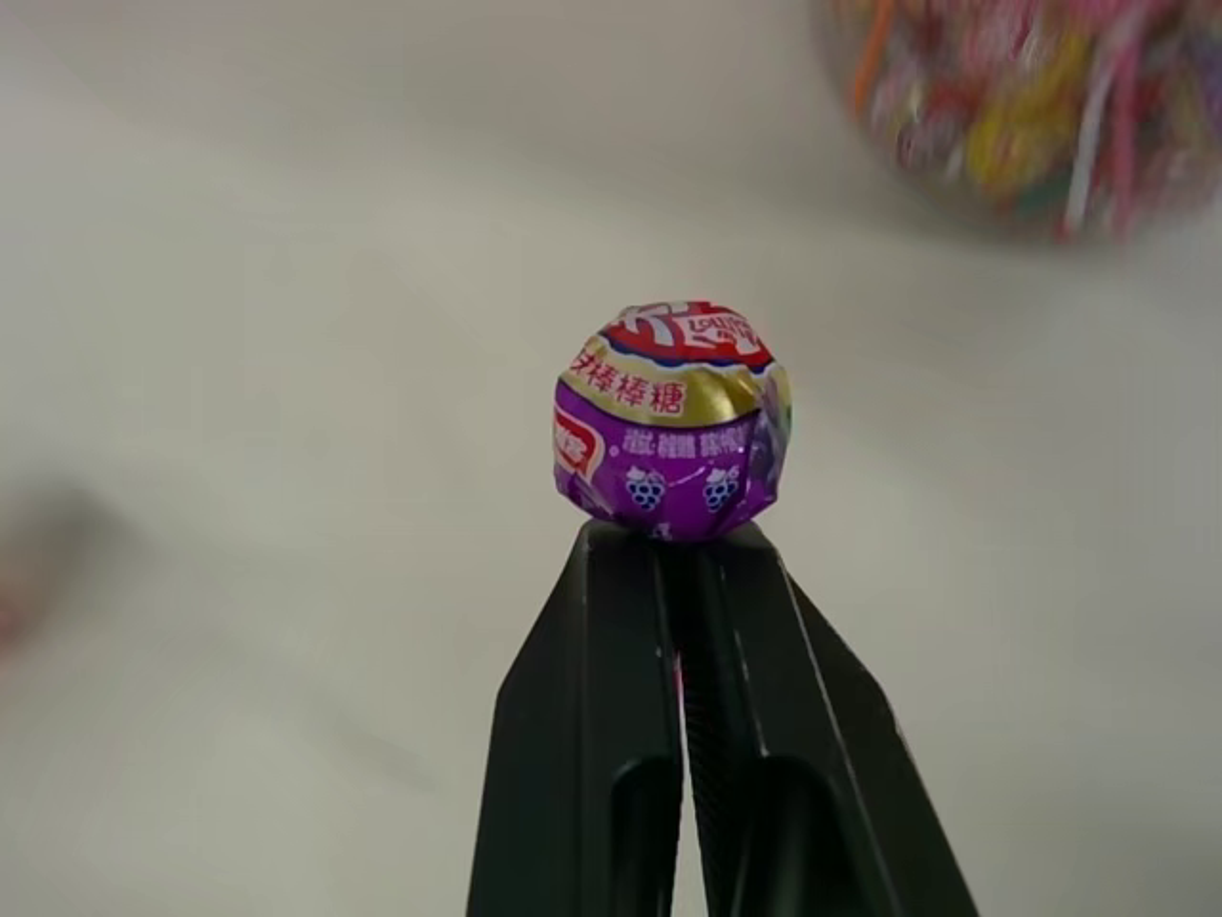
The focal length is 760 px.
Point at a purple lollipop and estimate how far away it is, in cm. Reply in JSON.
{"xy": [669, 442], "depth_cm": 7.8}
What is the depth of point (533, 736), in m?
0.062
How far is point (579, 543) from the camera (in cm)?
8.1
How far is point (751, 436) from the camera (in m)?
0.079
